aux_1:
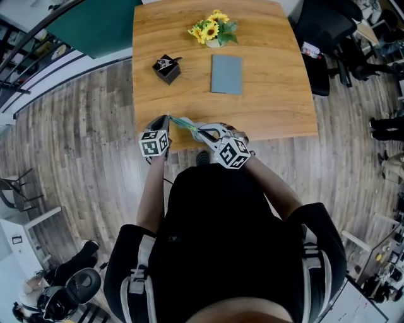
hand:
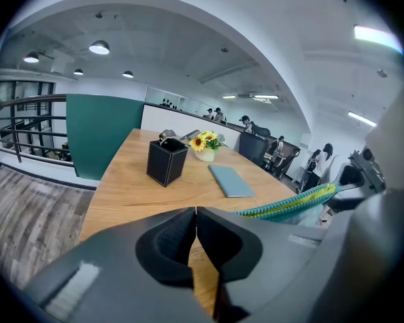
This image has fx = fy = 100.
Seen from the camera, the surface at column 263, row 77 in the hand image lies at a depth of 2.68m.
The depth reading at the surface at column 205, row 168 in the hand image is 0.50m.
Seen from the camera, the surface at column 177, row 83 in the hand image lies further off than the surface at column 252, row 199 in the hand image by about 3.87m.
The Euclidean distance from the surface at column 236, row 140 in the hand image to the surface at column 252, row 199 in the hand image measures 1.01m.
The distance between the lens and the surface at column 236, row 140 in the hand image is 1.26m.
